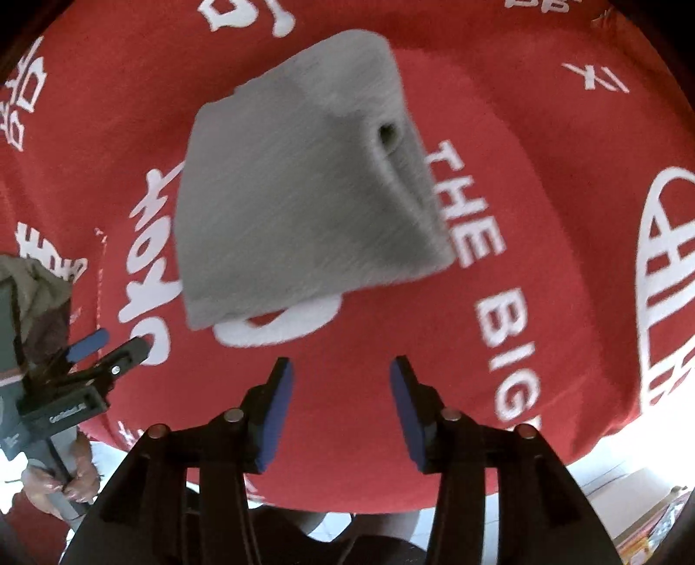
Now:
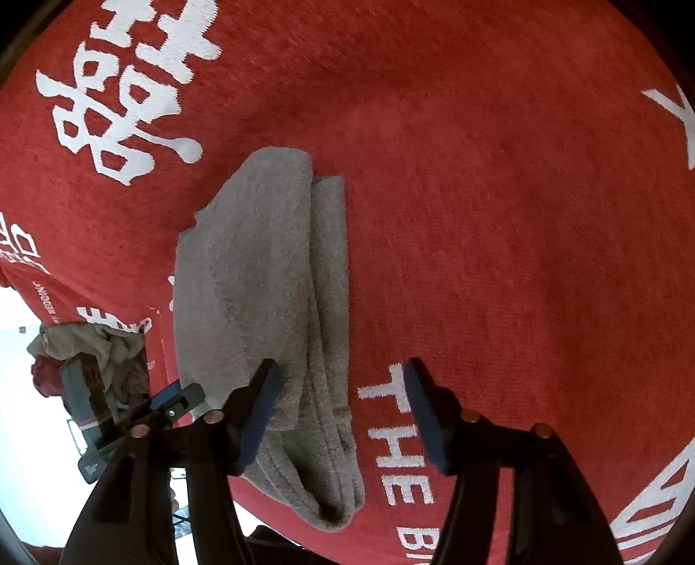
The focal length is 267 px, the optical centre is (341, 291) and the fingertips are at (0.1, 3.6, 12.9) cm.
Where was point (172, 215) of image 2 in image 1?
[213, 80]
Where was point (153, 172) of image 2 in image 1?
[243, 29]
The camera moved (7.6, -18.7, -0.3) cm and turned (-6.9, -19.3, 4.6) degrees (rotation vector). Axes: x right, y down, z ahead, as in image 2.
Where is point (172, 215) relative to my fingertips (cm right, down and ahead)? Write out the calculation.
In image 1: (213, 80)
Lens distortion: too large to triangulate
Depth: about 22.6 cm
Right of the camera: about -17.4 cm
Down from the camera: about -7.8 cm
From the fingertips = (right, down, depth) - fingertips = (-17.4, -7.8, 22.6) - (0.1, 3.6, 12.9) = (-17.5, -11.4, 9.7) cm
Would closing now pinch that exact spot? no
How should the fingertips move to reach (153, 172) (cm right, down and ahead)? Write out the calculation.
In image 1: (243, 29)
Lens distortion: too large to triangulate
Depth: about 16.0 cm
Right of the camera: about -15.2 cm
Down from the camera: about -9.7 cm
From the fingertips = (right, down, depth) - fingertips = (-15.2, -9.7, 16.0) - (0.1, 3.6, 12.9) = (-15.3, -13.3, 3.1) cm
Would closing now pinch that exact spot? no
